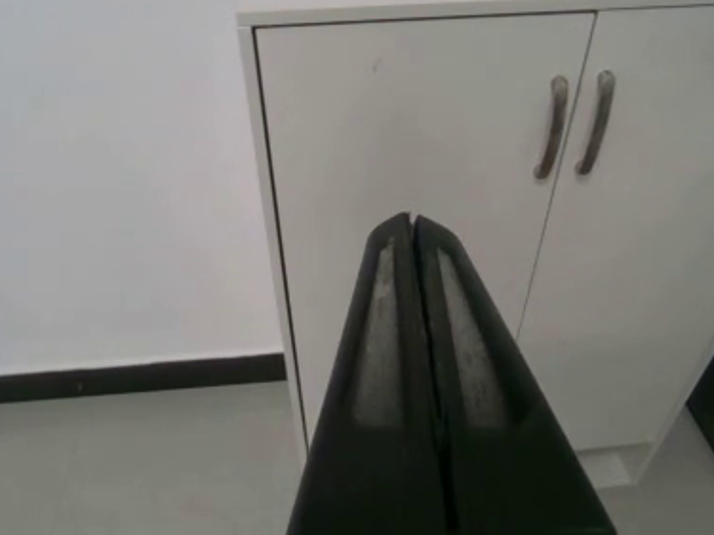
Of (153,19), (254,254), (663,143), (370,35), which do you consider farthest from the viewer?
(254,254)

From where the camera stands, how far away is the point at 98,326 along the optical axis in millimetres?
995

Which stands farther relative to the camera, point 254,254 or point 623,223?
point 254,254

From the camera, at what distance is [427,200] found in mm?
540

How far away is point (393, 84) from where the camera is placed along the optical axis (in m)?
0.459

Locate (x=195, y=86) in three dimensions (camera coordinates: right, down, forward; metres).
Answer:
(-0.192, -0.215, 0.743)

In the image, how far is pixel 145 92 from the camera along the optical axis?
2.436ft

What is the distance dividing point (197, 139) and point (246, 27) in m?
0.400

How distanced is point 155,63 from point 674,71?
0.541 meters

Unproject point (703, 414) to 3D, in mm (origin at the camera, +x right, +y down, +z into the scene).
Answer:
(570, 241, 1028)

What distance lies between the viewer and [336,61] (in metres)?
0.441

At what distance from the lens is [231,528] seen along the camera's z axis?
94.3 centimetres

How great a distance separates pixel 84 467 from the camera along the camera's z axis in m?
1.010

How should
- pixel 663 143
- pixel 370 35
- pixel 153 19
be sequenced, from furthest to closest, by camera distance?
1. pixel 153 19
2. pixel 663 143
3. pixel 370 35

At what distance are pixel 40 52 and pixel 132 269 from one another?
0.330 m

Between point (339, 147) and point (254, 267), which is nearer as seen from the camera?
point (339, 147)

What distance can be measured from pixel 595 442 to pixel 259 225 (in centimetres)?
55.8

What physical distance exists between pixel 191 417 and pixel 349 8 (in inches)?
32.53

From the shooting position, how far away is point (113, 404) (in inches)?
42.69

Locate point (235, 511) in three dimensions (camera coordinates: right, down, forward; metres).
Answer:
(-0.187, 0.371, 0.960)

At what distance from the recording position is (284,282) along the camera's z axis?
573mm

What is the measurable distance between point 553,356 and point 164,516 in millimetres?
632
